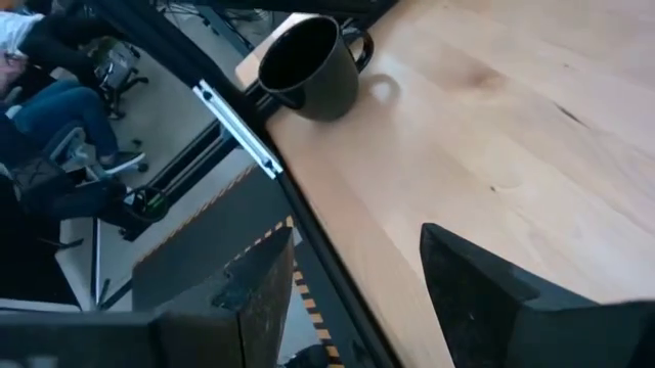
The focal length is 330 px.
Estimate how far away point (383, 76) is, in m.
0.41
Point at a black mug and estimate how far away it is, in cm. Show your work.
Position in the image: (319, 51)
Edge pixels: (269, 48), (358, 83)
Span in pixels = √((358 - 269)² + (83 - 48)²) = 96 px
Real span ≈ 11.7 cm
Distance = focal length × real span / span in pixels = 330 × 11.7 / 96 = 40.2 cm
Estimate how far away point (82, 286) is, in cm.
230.7
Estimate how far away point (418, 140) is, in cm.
34.3
